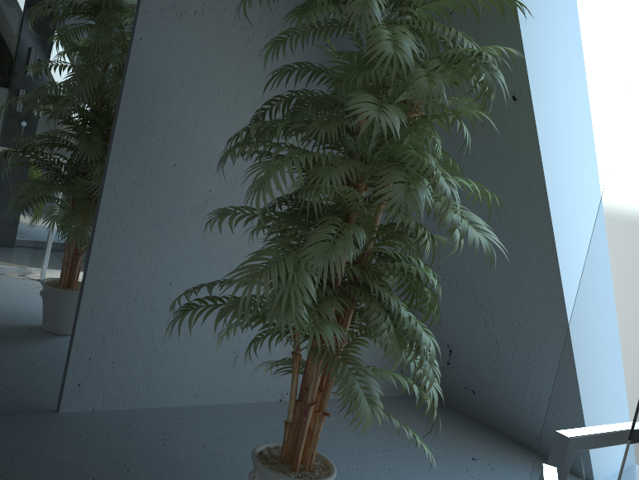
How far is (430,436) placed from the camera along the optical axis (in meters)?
3.72

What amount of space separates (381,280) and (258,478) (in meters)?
0.74

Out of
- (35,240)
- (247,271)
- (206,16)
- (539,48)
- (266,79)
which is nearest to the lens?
(247,271)

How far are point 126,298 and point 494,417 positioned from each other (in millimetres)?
2091

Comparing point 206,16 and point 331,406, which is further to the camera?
point 331,406

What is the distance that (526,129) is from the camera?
2.73 metres

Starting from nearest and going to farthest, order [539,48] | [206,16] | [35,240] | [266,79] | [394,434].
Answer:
1. [539,48]
2. [35,240]
3. [206,16]
4. [266,79]
5. [394,434]

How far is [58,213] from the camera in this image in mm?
2819

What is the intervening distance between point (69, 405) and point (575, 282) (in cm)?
216

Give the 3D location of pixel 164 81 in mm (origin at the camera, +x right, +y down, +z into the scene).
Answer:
(-628, -643, 2948)

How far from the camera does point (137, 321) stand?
3.12 metres

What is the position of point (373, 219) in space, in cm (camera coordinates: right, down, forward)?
(17, -6, 231)

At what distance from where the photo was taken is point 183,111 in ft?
9.93

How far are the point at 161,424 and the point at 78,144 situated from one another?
121 centimetres

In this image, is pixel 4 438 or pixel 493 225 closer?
pixel 4 438

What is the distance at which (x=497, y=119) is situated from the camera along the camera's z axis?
2.82 m

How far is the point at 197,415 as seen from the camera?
10.8 feet

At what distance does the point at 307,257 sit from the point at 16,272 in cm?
135

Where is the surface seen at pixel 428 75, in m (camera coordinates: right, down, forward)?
(0.32, -0.48, 2.15)

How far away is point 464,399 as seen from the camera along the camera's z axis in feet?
13.5

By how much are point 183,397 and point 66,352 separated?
0.62m

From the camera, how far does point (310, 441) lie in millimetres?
2383

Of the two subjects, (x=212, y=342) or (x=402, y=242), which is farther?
(x=212, y=342)
